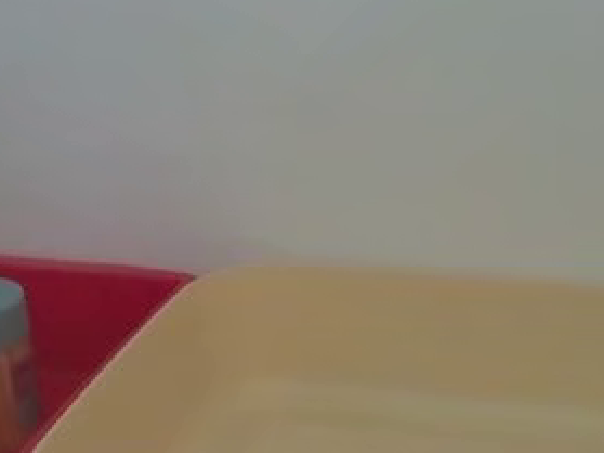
<question>what is distance of the spot at pixel (x=509, y=254) to the camera</question>
<answer>45.4 cm</answer>
<question>What's the range from the camera to the spot at pixel (x=436, y=98)?</question>
<answer>44.0 cm</answer>
<question>Where along the depth axis is the spot at pixel (x=388, y=70), counting from the camera?</question>
<answer>44.1 cm</answer>
